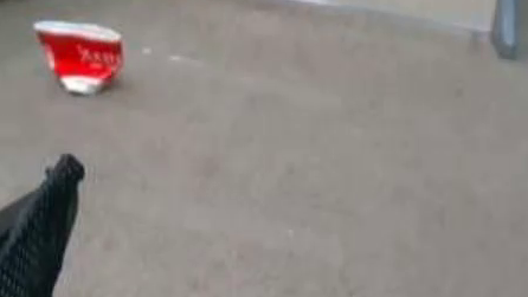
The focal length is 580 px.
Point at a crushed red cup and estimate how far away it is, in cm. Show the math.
Location: (87, 51)
Edges: (46, 55), (122, 62)
Size in the image = √((122 - 46)² + (62 - 55)²) = 76 px
Actual size ≈ 13.5 cm
Distance = focal length × actual size / size in the image = 580 × 13.5 / 76 = 103.0 cm
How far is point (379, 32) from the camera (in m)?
1.312
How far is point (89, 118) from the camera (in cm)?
92.5
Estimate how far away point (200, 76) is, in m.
1.072
